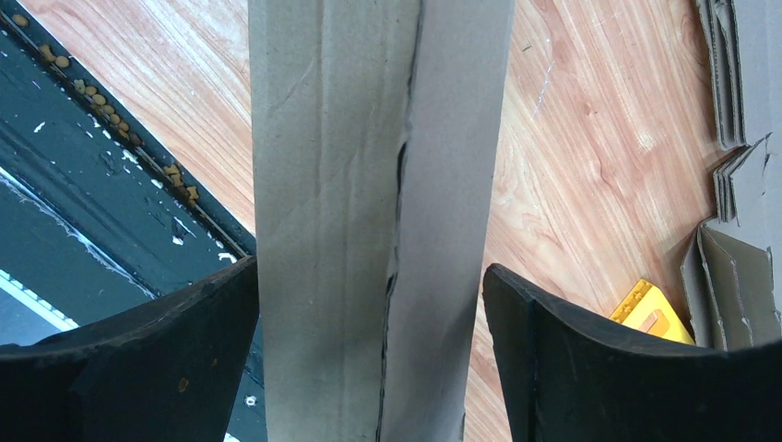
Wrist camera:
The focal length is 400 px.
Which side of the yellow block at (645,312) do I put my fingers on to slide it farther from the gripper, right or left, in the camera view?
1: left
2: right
1: left
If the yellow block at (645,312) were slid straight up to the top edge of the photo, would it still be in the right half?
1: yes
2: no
1: yes
